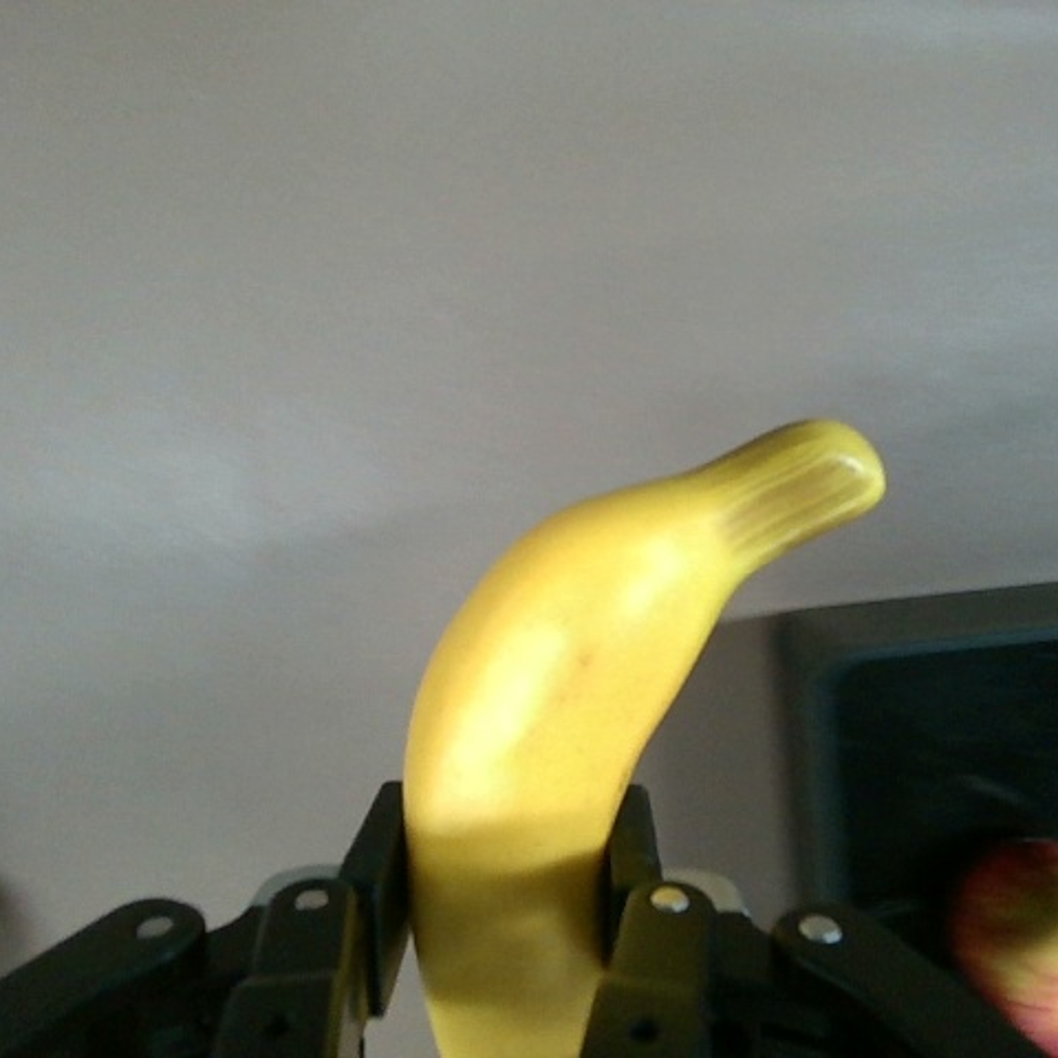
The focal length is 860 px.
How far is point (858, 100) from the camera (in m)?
0.330
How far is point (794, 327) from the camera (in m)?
0.340
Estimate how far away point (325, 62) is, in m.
0.334
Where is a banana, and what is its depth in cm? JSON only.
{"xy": [549, 682], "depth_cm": 12.5}
